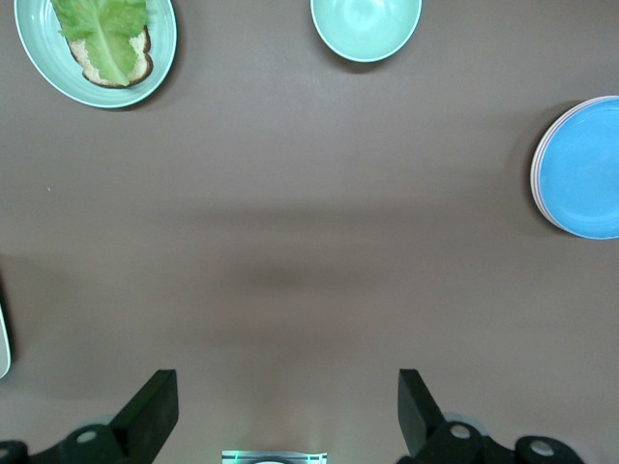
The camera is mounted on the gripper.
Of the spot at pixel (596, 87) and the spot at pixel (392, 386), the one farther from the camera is the spot at pixel (392, 386).
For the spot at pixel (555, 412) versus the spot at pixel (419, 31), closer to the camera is the spot at pixel (419, 31).
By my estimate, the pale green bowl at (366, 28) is 0.497 meters from the camera.
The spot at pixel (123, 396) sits 0.648 meters from the camera.
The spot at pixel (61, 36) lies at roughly 0.494 meters from the camera.
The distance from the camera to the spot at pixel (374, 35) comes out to 0.497 meters.
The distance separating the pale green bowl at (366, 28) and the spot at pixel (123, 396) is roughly 0.703 meters.
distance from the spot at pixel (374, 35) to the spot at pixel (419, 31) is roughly 0.064 meters
